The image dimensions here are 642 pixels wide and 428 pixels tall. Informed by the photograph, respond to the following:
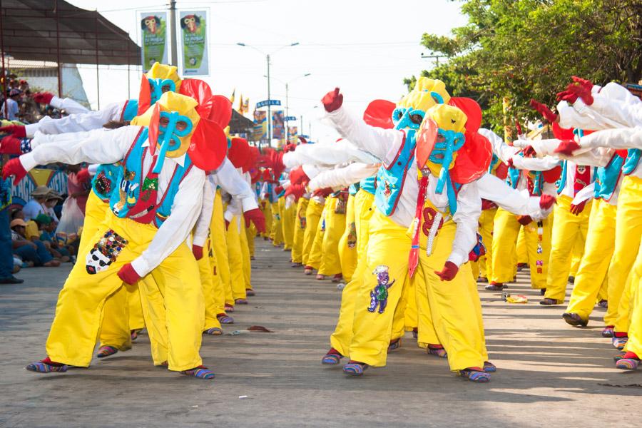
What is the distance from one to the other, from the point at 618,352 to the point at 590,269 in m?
1.20

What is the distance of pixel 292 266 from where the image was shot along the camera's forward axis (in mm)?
18016

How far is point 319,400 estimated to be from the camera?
5965 mm

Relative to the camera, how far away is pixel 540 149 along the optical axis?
316 inches

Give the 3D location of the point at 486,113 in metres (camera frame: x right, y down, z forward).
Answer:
(4.97, -3.00, 28.70)

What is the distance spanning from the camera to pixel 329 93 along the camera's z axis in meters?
6.16

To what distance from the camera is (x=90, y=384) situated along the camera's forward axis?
641 centimetres

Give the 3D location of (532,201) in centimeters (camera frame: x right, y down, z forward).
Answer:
(158, -9, 715)

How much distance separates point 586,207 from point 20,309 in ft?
21.2

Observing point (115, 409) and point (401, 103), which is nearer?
point (115, 409)

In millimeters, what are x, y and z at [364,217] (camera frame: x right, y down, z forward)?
(412, 30, 8984)

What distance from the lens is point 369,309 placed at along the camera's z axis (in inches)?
265

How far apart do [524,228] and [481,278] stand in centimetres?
180

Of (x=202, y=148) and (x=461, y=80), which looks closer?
(x=202, y=148)

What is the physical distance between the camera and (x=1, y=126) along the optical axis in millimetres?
7746

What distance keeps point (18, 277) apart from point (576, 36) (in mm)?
12289

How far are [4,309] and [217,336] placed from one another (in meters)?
2.96

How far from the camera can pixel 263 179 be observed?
63.0 ft

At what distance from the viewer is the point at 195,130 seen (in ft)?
22.4

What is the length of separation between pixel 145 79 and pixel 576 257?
6.43 metres

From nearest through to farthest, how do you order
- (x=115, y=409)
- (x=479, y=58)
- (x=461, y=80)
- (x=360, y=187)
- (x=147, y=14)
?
(x=115, y=409)
(x=360, y=187)
(x=147, y=14)
(x=479, y=58)
(x=461, y=80)

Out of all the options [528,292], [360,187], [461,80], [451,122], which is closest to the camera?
[451,122]
